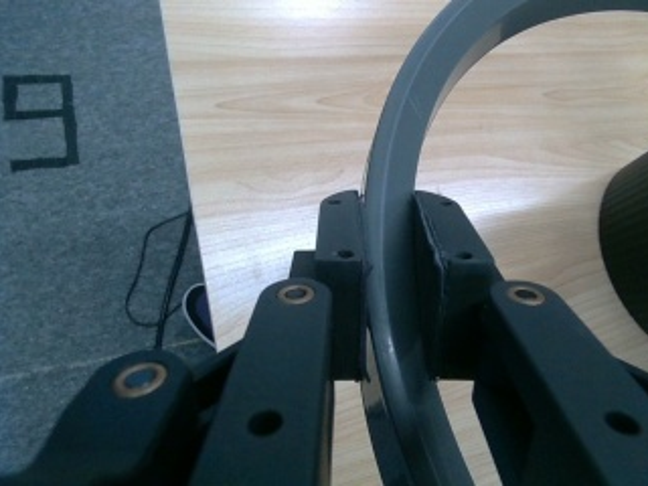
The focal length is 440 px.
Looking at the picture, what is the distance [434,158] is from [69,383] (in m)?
0.777

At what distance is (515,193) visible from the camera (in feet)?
1.160

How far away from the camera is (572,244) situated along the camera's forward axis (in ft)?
1.146

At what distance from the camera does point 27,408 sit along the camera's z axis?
790mm

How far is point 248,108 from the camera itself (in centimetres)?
33.0

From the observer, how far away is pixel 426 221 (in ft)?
0.300

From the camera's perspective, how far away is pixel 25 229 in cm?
87.6

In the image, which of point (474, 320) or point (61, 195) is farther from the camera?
point (61, 195)

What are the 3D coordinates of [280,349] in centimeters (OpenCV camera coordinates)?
(-0.6, 1.5, 6.4)

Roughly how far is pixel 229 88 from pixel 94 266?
0.679 metres

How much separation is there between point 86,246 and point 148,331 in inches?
8.16

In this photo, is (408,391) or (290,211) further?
(290,211)

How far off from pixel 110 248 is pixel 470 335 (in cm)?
92.5

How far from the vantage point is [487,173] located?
35.4 centimetres

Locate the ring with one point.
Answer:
[391,203]

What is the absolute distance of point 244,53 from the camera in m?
0.344

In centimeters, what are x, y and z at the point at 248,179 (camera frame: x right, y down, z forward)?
(-5.2, -4.5, 31.3)

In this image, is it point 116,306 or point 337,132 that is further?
point 116,306
